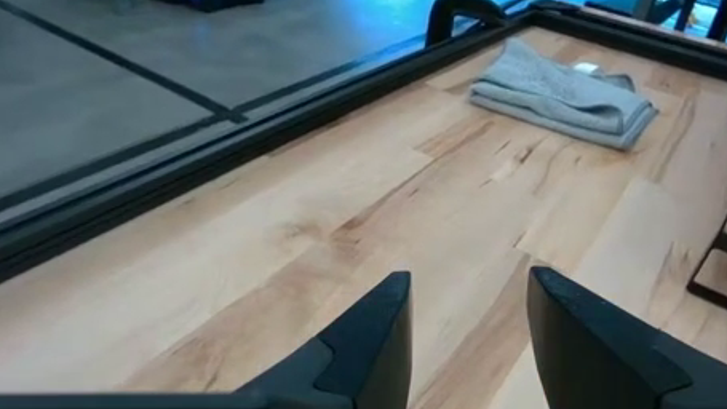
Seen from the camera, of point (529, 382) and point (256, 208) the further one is point (256, 208).
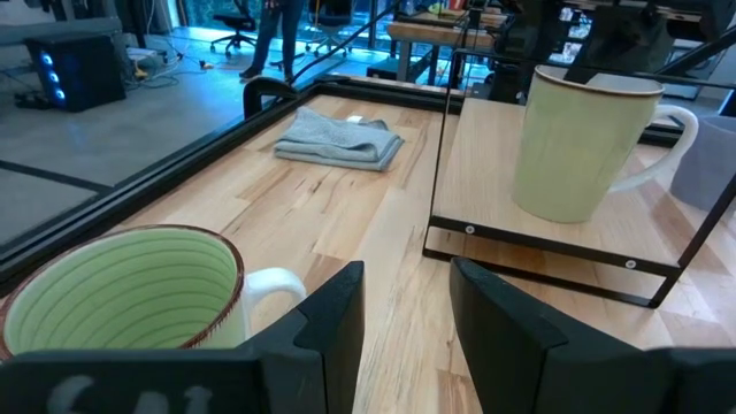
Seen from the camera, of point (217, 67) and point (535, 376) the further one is point (217, 67).
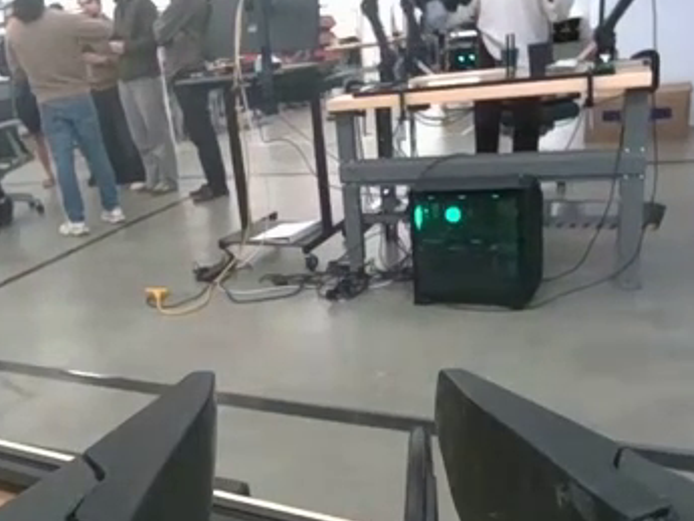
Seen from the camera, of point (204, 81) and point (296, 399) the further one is point (204, 81).
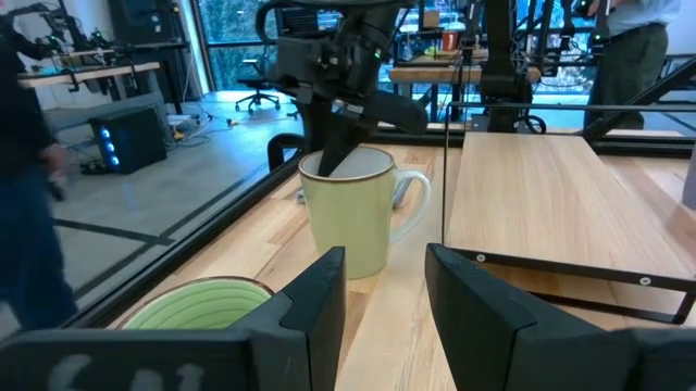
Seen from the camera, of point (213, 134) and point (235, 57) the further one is point (235, 57).
